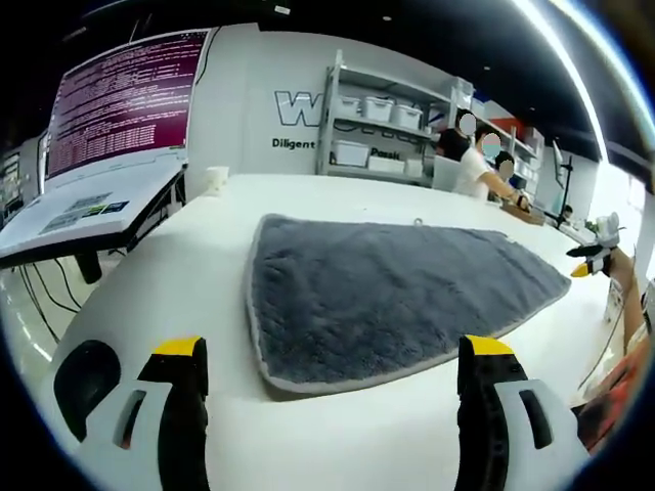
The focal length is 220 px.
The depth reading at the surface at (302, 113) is 2.32 meters.
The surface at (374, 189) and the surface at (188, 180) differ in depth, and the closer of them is the surface at (374, 189).
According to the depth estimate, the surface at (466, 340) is 0.09 meters from the camera.
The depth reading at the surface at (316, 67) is 2.06 meters.
